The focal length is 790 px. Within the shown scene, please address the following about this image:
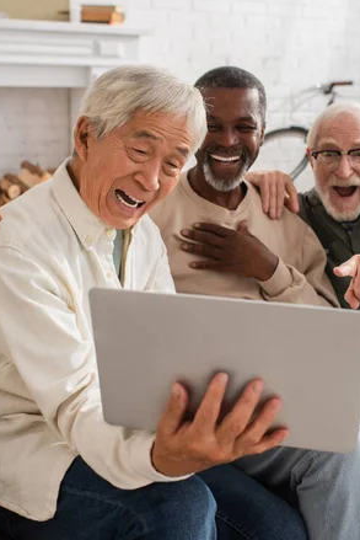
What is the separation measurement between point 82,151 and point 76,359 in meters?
0.42

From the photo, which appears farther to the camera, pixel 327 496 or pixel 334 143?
pixel 334 143

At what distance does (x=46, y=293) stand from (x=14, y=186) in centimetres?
321

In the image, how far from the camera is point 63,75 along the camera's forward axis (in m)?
4.50

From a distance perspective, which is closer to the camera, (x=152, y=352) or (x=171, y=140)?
(x=152, y=352)

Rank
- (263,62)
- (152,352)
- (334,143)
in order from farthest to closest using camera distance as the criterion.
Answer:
(263,62), (334,143), (152,352)

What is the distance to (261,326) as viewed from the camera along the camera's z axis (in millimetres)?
1044

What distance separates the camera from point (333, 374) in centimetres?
106

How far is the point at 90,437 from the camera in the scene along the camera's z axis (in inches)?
47.7

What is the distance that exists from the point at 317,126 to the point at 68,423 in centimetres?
130

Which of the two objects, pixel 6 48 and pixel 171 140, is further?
pixel 6 48

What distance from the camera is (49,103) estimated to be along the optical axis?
15.6 ft

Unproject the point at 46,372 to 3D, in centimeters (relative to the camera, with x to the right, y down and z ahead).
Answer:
(-21, 16, 127)

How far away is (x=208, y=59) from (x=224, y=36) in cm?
19

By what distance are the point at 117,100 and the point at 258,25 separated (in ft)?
13.2

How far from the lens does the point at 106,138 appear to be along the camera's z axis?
145 centimetres

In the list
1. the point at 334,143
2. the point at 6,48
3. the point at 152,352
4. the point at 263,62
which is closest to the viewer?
the point at 152,352

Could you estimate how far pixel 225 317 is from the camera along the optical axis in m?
1.05

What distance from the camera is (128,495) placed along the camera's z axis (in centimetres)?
129

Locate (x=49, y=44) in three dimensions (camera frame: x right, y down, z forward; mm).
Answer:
(-709, -1225, 4334)

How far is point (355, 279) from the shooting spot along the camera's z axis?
5.43 ft

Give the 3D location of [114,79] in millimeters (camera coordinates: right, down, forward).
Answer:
(-117, -342, 1426)

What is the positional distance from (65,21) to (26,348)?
360 centimetres
